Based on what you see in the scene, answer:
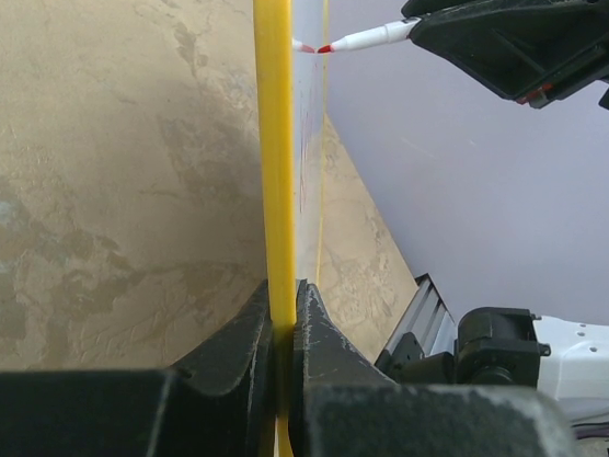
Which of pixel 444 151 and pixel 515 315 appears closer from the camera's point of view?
pixel 515 315

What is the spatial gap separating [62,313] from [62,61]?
0.180 meters

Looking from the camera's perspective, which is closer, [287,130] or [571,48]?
[287,130]

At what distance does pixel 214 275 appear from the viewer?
322 mm

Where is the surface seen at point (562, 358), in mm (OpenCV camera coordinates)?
(219, 110, 356)

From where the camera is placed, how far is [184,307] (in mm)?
288

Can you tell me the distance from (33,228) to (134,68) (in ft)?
0.592

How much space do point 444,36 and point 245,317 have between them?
0.574ft

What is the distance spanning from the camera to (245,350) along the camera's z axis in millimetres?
93

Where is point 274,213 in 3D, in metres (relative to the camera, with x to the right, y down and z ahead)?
(-0.006, -0.003, 0.090)

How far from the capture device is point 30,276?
0.217m

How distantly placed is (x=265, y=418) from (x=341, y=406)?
62 millimetres

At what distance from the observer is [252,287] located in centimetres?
35.2

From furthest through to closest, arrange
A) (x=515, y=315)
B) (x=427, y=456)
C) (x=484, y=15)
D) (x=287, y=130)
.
(x=515, y=315) > (x=484, y=15) > (x=287, y=130) > (x=427, y=456)

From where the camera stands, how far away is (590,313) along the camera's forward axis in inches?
25.12

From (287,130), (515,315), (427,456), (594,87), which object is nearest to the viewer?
(427,456)

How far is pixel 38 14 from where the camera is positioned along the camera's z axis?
295 millimetres

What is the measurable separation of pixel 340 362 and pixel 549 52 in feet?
0.692

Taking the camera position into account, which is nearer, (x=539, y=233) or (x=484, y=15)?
(x=484, y=15)

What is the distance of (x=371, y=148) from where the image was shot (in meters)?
0.708

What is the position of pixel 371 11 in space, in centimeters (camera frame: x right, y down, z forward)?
(10.5, -33.9, 65.7)

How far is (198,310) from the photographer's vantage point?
296mm

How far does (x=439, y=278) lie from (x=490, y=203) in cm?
15.2
